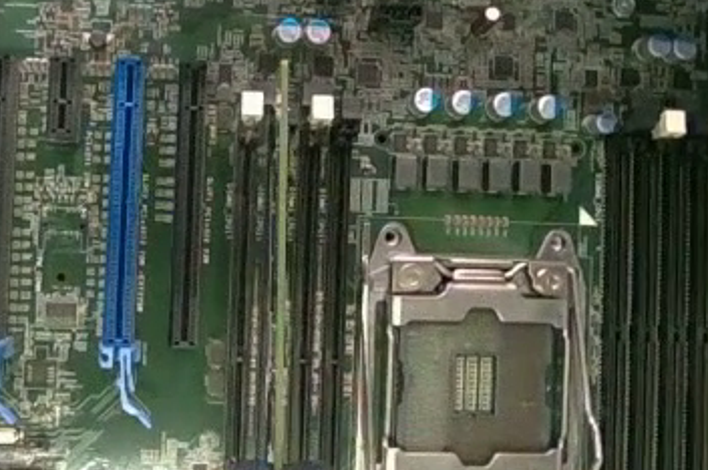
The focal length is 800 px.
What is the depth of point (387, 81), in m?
0.26
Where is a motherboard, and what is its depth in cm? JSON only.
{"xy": [133, 217], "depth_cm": 25.2}
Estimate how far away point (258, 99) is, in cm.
24.2
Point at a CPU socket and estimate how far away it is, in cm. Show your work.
Location: (473, 388)
Endpoints: (356, 377), (589, 388)
Size in pixels = √((589 − 356)² + (388 − 377)²) = 233 px
Physical size ≈ 7.8 cm
Distance from the camera = focal length × physical size ÷ size in pixels = 800 × 7.8 ÷ 233 = 26.8 cm
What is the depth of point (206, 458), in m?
0.26
